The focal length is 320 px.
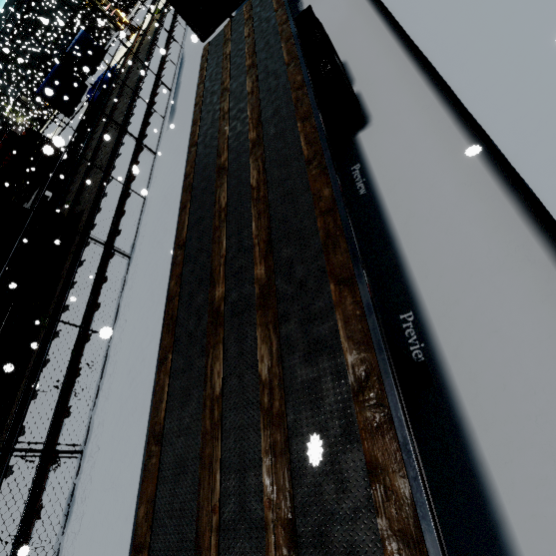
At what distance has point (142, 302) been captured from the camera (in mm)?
6571

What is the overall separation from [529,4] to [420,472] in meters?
5.00

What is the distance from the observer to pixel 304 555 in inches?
62.2

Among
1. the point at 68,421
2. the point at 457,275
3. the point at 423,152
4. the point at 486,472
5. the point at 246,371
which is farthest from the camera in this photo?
the point at 68,421

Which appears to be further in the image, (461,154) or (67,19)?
(67,19)

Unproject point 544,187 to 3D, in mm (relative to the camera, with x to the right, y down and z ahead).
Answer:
(2242, -765, 2641)

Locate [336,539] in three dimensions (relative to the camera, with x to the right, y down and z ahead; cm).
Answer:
(28, 125, 152)

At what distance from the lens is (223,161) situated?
4020 mm

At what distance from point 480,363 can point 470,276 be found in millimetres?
871

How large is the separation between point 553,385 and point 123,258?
7.88 m

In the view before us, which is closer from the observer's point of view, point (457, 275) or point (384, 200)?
point (457, 275)

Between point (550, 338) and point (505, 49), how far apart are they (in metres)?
3.19

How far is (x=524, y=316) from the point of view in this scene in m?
2.75

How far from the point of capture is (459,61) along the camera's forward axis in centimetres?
383

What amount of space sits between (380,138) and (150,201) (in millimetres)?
6387

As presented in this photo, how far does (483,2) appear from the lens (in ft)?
13.1

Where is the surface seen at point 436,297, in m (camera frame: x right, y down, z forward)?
(1.65, 0.21, 3.28)

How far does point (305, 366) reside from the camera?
203cm

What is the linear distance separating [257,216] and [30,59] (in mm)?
67808

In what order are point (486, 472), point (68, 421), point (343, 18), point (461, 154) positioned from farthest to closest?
1. point (343, 18)
2. point (68, 421)
3. point (461, 154)
4. point (486, 472)

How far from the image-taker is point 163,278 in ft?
21.8

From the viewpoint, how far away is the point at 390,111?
16.1ft

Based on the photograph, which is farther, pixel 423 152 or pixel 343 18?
pixel 343 18
